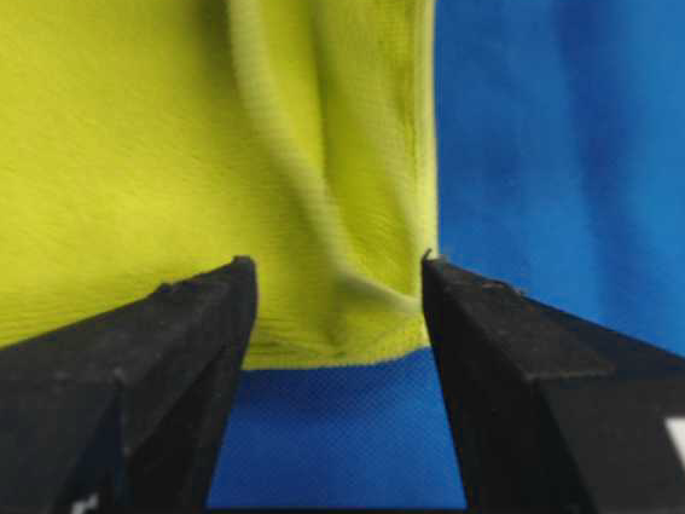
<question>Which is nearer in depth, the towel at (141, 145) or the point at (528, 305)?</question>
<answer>point at (528, 305)</answer>
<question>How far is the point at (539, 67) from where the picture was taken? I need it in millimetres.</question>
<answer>207</answer>
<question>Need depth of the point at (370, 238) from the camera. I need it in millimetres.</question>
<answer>183</answer>
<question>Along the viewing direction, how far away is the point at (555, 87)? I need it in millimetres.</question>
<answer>206</answer>
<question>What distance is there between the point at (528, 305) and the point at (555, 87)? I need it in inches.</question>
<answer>3.9</answer>
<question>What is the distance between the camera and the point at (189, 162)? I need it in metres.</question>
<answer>0.194</answer>
